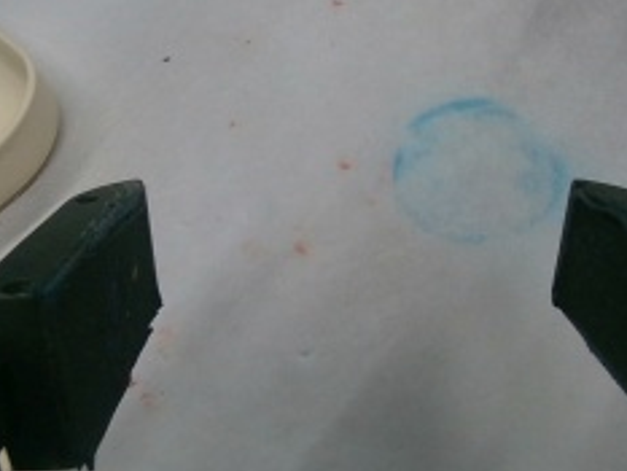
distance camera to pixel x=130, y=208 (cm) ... 10.1
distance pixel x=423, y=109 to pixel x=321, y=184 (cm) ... 3.9
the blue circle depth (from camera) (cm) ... 16.1
